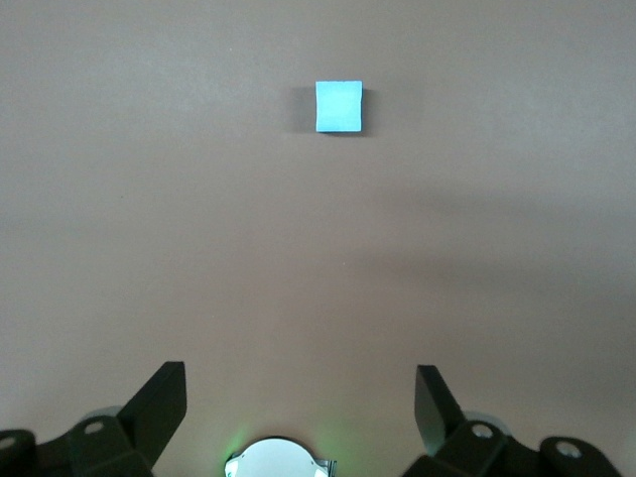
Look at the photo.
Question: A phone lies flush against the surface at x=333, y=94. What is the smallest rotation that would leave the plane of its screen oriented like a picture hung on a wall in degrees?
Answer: Approximately 84 deg.

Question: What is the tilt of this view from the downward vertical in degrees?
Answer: Approximately 15 deg.

